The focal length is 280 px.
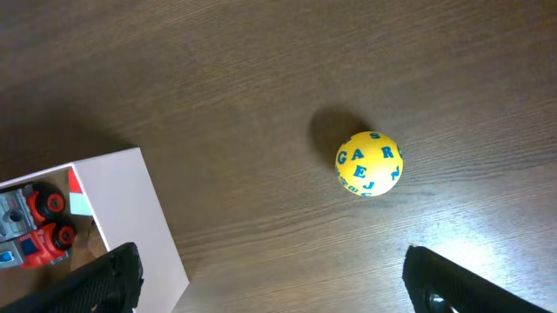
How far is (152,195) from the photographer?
33.9cm

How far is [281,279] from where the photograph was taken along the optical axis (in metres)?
0.354

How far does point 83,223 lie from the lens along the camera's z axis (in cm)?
34.4

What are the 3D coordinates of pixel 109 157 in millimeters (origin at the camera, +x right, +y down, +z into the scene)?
(-167, 2, 282)

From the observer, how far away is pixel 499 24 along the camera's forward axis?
293 millimetres

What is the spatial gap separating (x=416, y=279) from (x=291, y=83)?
260mm

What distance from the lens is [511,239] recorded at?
326mm

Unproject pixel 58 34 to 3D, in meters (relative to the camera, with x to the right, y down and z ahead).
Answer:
(-0.255, -0.142, 0.328)

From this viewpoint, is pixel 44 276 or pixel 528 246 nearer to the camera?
pixel 528 246

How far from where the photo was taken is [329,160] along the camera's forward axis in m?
0.327

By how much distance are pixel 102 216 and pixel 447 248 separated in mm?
373

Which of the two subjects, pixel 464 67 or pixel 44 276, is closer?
pixel 464 67

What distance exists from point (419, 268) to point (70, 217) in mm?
398

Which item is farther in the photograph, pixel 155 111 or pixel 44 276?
pixel 44 276

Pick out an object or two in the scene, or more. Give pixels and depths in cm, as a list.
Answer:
- box wall (130, 209): 29.1 cm

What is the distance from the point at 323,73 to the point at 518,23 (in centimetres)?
20.7

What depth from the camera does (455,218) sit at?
1.073 feet

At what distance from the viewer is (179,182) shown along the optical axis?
0.344 metres
